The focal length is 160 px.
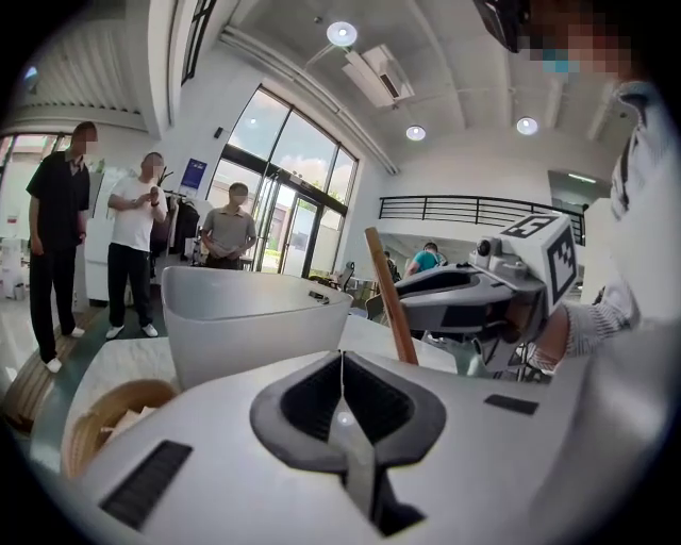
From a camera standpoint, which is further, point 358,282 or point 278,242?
point 358,282

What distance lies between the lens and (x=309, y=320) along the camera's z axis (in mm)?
272

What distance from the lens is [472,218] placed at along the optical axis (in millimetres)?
3510

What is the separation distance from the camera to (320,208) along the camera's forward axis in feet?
13.411

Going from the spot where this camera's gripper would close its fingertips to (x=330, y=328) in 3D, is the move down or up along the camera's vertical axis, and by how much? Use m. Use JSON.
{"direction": "down", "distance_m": 0.071}

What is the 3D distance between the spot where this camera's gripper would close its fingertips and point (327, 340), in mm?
252

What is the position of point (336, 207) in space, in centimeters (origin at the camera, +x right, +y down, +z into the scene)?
(-5.1, -185.7, 445.6)

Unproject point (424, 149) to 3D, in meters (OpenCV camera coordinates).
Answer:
(2.914, -4.148, 4.305)

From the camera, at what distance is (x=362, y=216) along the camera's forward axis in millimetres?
4997

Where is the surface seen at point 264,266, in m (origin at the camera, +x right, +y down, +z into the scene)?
(-1.647, -0.096, 3.375)

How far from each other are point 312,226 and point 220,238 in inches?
114.06

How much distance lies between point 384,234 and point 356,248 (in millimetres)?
1626

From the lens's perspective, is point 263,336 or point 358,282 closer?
point 263,336

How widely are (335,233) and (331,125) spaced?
306.0 cm

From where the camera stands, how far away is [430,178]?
4.264m

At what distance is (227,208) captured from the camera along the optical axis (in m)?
1.337

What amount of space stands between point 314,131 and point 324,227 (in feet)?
8.743

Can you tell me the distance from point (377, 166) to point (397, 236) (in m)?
2.649

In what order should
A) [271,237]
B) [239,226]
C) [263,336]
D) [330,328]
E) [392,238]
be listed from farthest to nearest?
[392,238] > [271,237] > [239,226] > [330,328] > [263,336]

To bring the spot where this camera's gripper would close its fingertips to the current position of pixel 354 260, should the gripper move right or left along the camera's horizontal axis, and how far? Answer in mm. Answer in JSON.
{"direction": "right", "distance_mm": 517}

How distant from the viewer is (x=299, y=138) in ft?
10.541

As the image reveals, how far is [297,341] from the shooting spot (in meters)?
0.261

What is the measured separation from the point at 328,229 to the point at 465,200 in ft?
13.292

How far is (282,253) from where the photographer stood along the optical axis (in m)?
3.604

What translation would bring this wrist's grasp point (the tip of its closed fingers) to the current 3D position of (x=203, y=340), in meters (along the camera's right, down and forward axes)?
(-0.153, 0.021, 0.024)

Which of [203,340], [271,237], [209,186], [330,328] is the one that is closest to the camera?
[203,340]

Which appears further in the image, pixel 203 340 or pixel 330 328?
pixel 330 328
